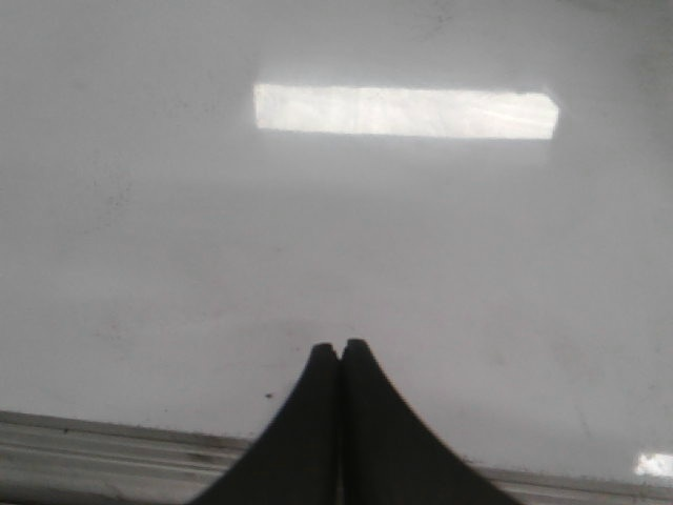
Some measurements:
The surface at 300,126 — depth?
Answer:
16.1 cm
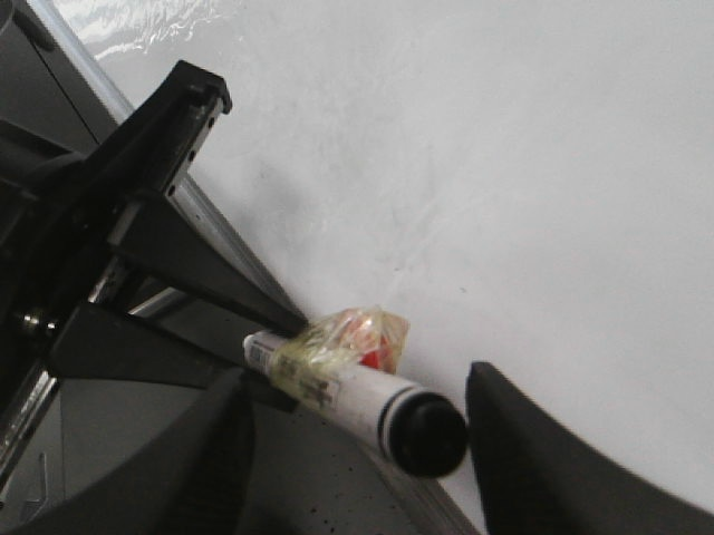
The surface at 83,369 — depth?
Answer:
17.2 cm
